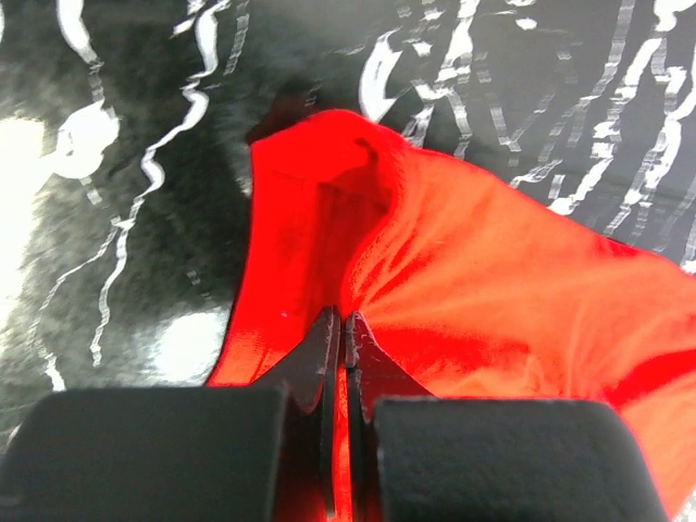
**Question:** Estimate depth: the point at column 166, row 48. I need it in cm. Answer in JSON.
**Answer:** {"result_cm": 11.0}

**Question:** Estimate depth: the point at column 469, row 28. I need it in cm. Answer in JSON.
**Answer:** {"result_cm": 14.5}

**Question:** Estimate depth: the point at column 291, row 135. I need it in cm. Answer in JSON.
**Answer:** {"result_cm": 13.0}

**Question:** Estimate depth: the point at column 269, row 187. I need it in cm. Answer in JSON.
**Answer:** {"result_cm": 13.7}

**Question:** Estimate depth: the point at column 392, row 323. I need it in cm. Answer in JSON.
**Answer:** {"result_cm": 17.5}

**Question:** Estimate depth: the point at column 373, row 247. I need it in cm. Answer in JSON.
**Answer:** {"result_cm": 14.4}

